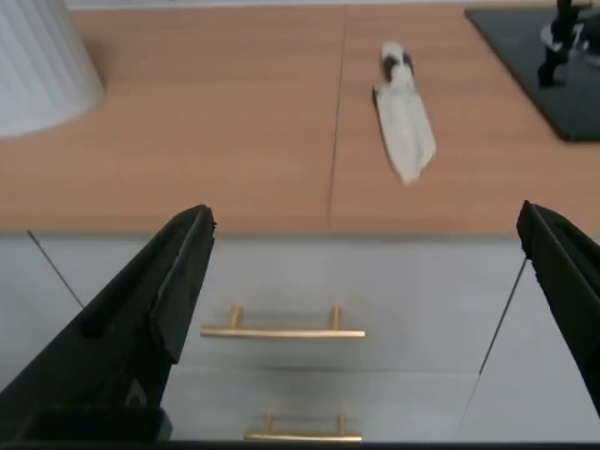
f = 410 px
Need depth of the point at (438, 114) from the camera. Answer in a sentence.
It's 380 mm away.
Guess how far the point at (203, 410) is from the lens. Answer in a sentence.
The point at (203, 410) sits about 604 mm away.
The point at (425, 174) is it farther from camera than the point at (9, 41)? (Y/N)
N
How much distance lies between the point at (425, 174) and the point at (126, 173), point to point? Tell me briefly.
~237 mm
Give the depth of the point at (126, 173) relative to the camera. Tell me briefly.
340 mm.
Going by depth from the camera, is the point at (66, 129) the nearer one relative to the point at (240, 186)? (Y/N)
N
